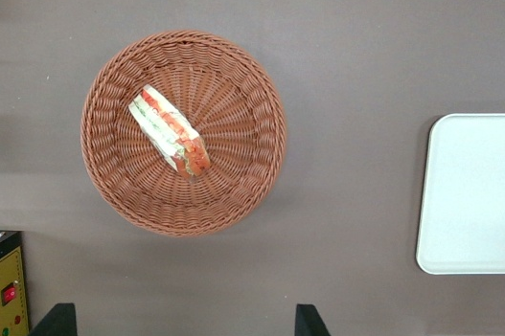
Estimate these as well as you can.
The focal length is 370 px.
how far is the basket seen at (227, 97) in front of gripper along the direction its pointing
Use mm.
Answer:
That'd be 422 mm.
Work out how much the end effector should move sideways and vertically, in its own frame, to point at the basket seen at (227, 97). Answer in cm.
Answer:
The in-plane displacement from the gripper axis to the basket seen at (227, 97) amounts to 3.1 cm right and 12.5 cm up.
